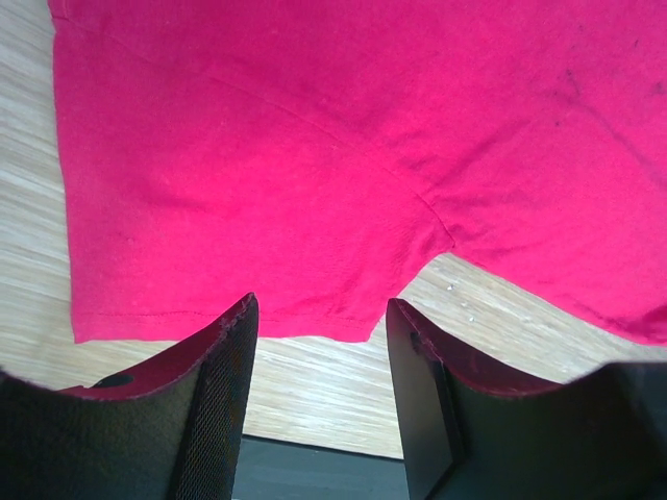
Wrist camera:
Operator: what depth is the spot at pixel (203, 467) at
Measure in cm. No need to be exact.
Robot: 8 centimeters
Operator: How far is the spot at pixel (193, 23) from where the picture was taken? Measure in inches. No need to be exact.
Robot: 6 inches
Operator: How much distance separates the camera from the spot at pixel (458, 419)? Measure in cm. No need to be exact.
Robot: 7 centimeters
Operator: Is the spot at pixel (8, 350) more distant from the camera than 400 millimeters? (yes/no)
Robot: No
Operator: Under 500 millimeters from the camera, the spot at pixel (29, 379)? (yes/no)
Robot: Yes
